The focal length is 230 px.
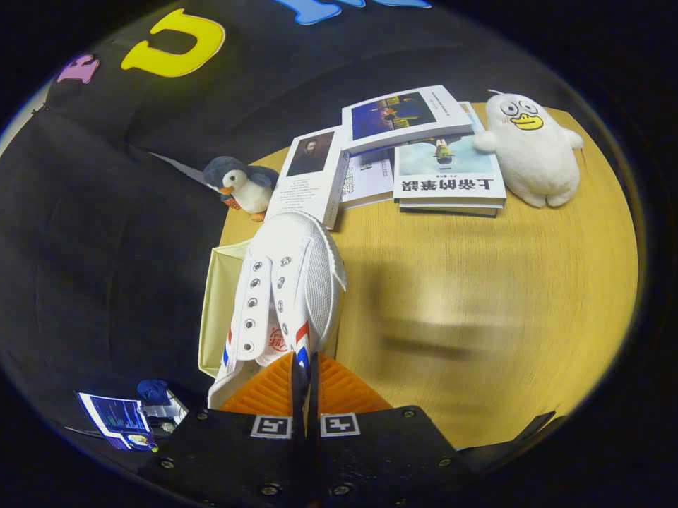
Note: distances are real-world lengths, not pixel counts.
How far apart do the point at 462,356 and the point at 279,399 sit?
298 millimetres

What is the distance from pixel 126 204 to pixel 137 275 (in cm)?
35.3

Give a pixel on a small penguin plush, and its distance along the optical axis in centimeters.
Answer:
(243,184), 47.2 centimeters

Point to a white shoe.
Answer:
(287, 295)

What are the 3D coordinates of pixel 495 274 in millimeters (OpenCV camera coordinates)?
(232, 31, 285)

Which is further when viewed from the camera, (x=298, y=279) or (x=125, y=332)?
(x=125, y=332)

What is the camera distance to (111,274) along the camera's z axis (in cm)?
59.2

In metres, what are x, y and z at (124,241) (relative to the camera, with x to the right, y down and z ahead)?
(-0.861, -0.072, 0.644)

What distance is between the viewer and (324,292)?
146mm

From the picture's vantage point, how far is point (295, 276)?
0.473ft

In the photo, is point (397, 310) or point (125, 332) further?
point (125, 332)

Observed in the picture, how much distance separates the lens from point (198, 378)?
876 mm

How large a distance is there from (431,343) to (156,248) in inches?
41.03

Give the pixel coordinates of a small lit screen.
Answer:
(119, 418)

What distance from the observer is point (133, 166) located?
0.63 meters

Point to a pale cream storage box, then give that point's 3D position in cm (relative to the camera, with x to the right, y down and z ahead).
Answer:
(217,310), at (-22.0, 11.9, 37.3)

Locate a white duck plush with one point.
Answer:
(531, 149)

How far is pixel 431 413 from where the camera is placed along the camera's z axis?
0.832 feet

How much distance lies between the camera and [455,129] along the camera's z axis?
28.4 centimetres

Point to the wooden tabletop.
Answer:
(482, 310)

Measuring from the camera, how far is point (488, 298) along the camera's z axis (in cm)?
28.1

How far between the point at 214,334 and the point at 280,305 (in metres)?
0.31

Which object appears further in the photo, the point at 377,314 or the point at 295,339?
the point at 377,314
